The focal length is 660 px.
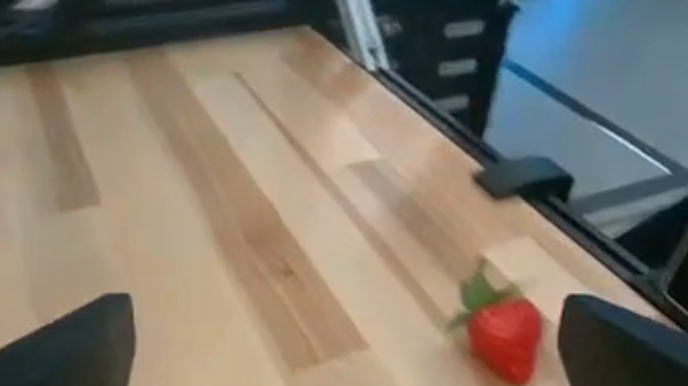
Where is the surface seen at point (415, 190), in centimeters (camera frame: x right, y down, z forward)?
(4.2, -0.1, 39.8)

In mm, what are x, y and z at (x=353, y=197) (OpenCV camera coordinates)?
(5, 3, 388)

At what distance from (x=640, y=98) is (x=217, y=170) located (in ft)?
7.542

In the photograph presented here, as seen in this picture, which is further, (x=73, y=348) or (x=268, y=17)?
(x=268, y=17)

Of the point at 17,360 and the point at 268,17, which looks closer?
the point at 17,360

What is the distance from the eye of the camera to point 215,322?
298 millimetres

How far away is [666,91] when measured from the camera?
95.62 inches

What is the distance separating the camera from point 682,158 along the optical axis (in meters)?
2.050

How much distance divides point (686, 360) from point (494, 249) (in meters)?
0.279

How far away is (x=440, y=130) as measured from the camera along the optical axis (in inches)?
18.29

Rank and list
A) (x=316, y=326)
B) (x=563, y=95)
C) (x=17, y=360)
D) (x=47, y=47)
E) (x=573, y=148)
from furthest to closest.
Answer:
(x=563, y=95) > (x=573, y=148) > (x=47, y=47) > (x=316, y=326) > (x=17, y=360)

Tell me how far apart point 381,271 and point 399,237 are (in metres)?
0.030

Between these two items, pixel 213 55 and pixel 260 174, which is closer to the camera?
pixel 260 174

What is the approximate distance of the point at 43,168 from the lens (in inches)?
15.35

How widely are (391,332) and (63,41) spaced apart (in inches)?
14.85

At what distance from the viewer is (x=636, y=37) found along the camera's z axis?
2.875 meters

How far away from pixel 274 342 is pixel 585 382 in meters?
0.207

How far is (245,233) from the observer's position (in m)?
0.354

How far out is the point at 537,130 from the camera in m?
2.144

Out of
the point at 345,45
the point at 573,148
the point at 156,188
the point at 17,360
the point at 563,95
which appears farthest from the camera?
the point at 563,95

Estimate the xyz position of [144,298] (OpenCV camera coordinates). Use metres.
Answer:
(-0.096, 0.050, 0.307)

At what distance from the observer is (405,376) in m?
0.282

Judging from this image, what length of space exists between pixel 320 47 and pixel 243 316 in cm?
32.5
